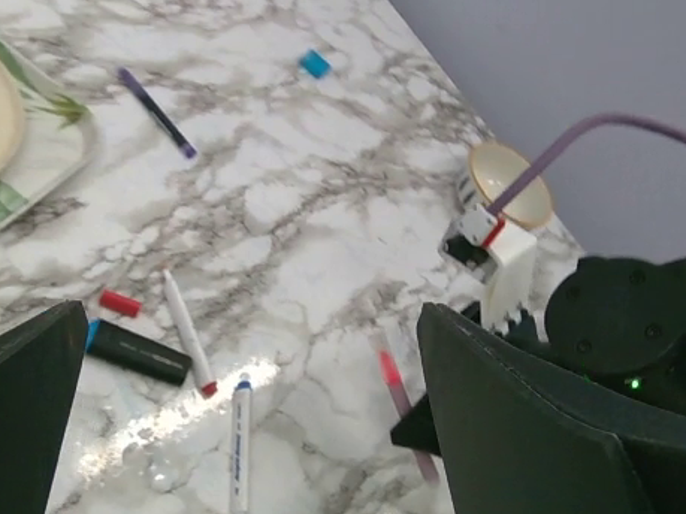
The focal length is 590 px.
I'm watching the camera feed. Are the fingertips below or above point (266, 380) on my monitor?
above
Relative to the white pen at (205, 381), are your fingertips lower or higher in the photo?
higher
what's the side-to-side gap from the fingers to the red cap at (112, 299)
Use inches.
left by 4.6 inches
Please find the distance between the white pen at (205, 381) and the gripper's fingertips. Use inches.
about 11.6 inches
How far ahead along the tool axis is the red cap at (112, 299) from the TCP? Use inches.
about 6.6 inches
